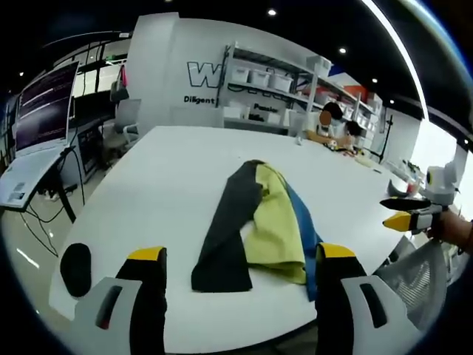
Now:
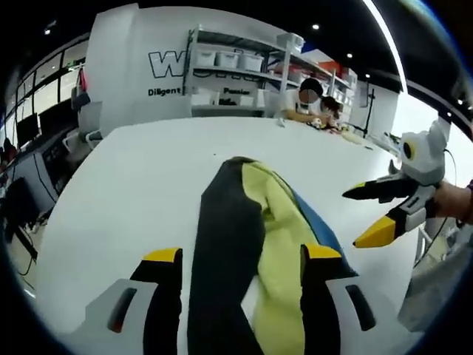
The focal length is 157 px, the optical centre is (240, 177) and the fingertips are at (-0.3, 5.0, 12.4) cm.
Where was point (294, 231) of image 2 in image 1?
[281, 202]
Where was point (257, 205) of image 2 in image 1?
[260, 186]
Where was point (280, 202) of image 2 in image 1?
[275, 187]
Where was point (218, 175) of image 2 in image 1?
[240, 169]
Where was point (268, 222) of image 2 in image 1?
[265, 197]
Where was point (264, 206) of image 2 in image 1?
[264, 187]
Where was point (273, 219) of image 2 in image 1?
[269, 194]
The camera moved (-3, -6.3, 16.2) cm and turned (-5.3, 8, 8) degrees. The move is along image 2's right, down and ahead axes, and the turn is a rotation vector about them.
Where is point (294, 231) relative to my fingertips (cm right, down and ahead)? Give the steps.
In image 1: (281, 202)
Lens distortion: too large to triangulate
Depth ≈ 20.8 cm
Right of the camera ≈ 7.9 cm
Down from the camera ≈ 7.8 cm
From the fingertips = (right, down, depth) - fingertips = (7.9, 7.8, 20.8) - (-0.3, 5.0, 12.4) = (8.2, 2.8, 8.4) cm
Is that point where the fingertips would close? no
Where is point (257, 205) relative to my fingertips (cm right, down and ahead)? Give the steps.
In image 1: (260, 186)
Lens distortion: small
With the camera's turn undone = (260, 186) rotated by (5.3, -8, -8) degrees = (238, 170)
Parallax in y = 170 - 205 = -35 px
Pixels from centre = 170 - 177 = -7 px
Depth = (focal length * move down - pixels from centre * move ahead) / parallax = (157 * (-6.3) - (-7) * 16.2) / (-35) = (-989.1 - (-113.4)) / (-35) = -875.7 / (-35) = 25.0 cm
Right of the camera ≈ 2.8 cm
Down from the camera ≈ 4.6 cm
From the fingertips = (right, down, depth) - fingertips = (2.8, 4.6, 25.0) - (-0.3, 5.0, 12.4) = (3.1, -0.4, 12.6) cm
Is that point where the fingertips would close? no
